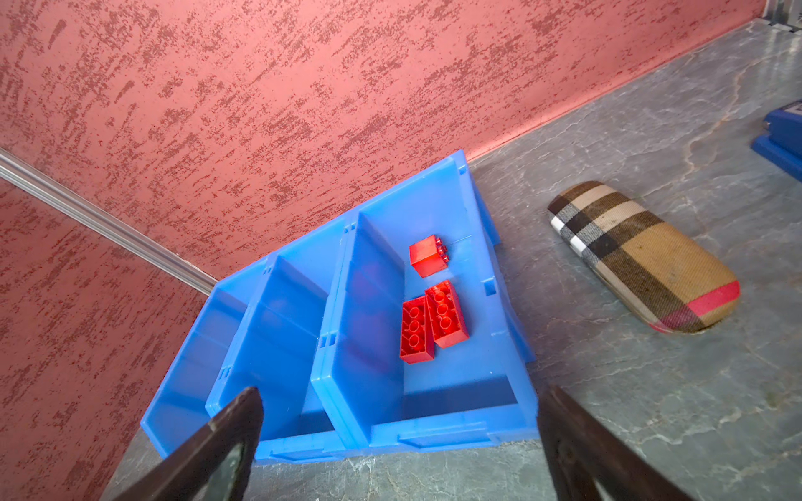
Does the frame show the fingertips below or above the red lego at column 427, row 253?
below
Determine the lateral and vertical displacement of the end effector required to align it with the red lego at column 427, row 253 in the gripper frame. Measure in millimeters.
43 mm to the right; 83 mm down
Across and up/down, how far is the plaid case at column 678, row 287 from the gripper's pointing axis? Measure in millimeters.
202 mm to the right; 28 mm down
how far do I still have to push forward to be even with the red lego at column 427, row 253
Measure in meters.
0.251 m
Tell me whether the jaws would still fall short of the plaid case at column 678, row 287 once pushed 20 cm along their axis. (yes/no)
no
